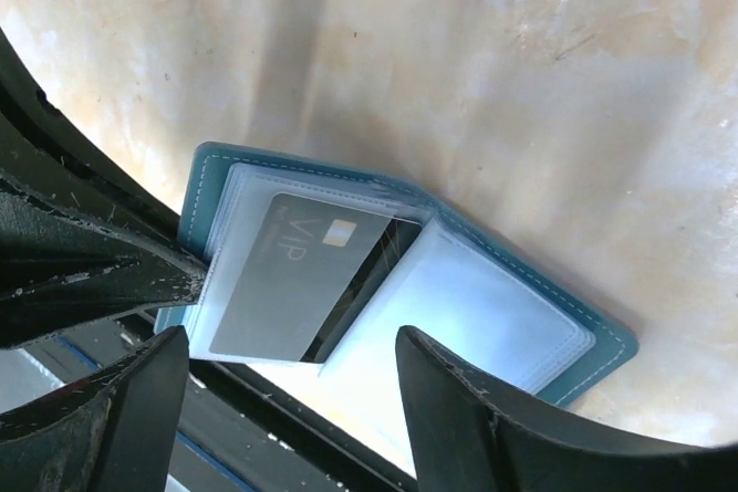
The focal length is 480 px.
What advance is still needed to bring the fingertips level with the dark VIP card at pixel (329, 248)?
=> That'd be 1.3 in.
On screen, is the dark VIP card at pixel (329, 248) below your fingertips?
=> No.
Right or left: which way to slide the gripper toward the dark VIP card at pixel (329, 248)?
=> For the dark VIP card at pixel (329, 248), it's right.
